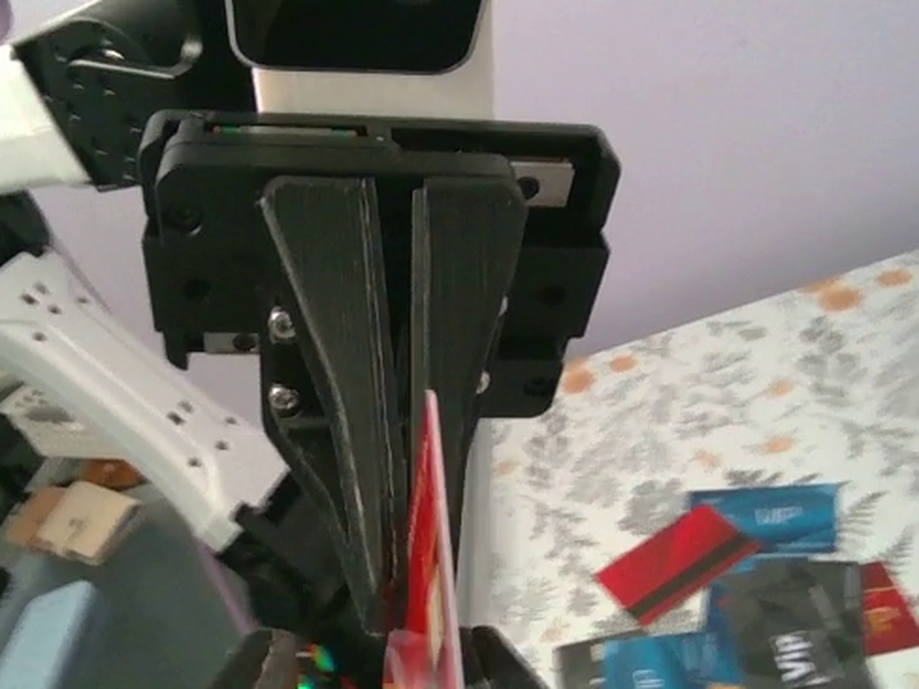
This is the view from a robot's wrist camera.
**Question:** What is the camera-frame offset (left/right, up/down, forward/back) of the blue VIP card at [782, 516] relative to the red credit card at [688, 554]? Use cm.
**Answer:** 5.2 cm to the right / 2.4 cm up / 1.0 cm back

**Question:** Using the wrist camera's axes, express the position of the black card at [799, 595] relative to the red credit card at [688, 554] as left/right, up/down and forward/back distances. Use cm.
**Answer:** 3.6 cm to the right / 1.0 cm down / 5.9 cm back

